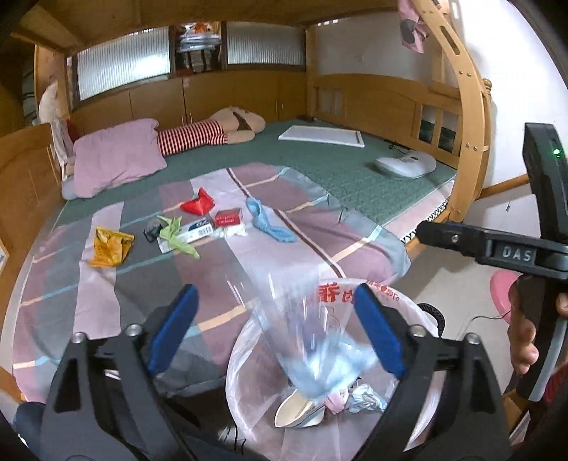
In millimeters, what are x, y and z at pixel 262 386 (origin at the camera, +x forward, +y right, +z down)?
(279, -21, 252)

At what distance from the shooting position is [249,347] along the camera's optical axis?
0.825ft

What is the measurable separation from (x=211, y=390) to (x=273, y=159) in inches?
33.68

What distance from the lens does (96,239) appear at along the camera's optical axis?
385 mm

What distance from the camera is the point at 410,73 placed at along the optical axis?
89.4 centimetres

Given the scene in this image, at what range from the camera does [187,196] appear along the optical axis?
2.165 feet

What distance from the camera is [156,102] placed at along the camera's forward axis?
3.743 ft

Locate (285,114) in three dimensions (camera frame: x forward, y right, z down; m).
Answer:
(1.700, 0.086, -0.976)

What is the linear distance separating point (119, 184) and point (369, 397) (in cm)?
112.2

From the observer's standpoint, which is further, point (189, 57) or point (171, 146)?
point (189, 57)

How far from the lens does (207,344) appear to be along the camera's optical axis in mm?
292

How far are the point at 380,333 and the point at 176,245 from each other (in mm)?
427

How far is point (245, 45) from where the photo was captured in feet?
4.065

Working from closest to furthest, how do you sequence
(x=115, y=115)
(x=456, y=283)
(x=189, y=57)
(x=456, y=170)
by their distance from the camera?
(x=456, y=283) → (x=456, y=170) → (x=115, y=115) → (x=189, y=57)

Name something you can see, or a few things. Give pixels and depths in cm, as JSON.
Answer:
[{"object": "blanket", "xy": [284, 255], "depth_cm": 43.9}]

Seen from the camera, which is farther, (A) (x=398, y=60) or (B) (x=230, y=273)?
(A) (x=398, y=60)

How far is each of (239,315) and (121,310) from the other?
0.234 m

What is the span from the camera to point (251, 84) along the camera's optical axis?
4.647 ft
